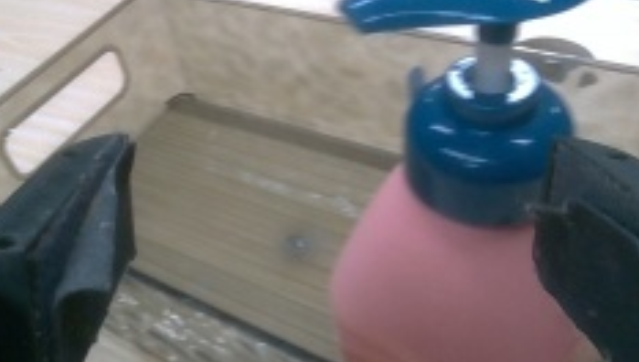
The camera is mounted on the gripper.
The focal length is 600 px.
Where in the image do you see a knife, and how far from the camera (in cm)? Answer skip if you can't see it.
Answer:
skip
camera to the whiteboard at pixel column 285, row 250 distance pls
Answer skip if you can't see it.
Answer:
skip
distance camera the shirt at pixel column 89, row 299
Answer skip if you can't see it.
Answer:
skip
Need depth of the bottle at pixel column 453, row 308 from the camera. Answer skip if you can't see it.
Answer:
approx. 14.7 centimetres
